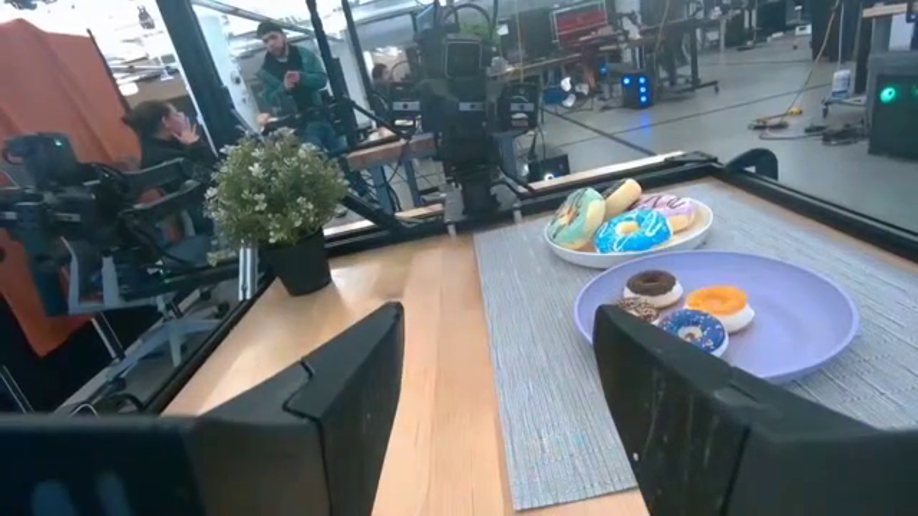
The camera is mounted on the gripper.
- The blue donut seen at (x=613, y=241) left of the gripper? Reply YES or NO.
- NO
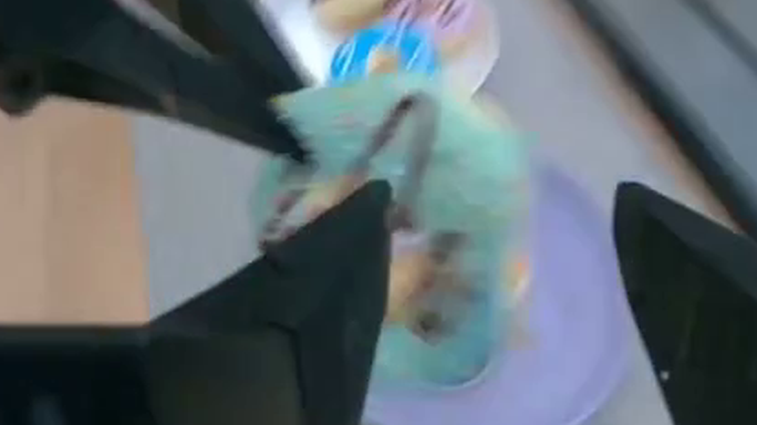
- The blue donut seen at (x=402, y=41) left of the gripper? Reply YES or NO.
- YES
